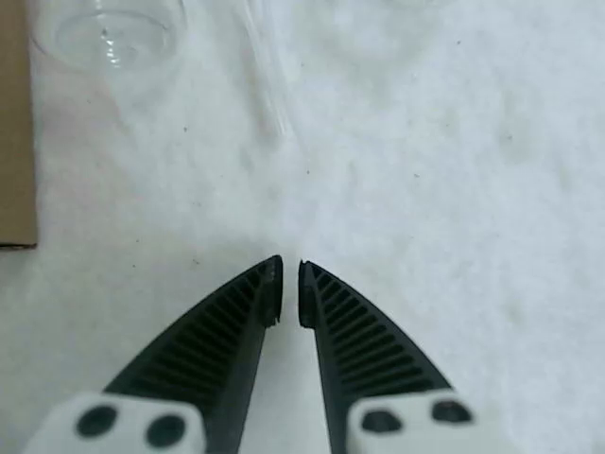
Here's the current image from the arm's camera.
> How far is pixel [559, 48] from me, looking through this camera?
Pixel [559, 48] sits about 22.8 cm away.
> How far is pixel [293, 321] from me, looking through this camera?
Pixel [293, 321] sits about 18.8 cm away.
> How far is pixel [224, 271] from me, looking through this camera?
Pixel [224, 271] sits about 18.4 cm away.
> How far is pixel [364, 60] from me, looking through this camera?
Pixel [364, 60] sits about 21.0 cm away.
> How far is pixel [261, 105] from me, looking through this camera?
Pixel [261, 105] sits about 19.6 cm away.
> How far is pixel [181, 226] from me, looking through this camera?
Pixel [181, 226] sits about 18.1 cm away.
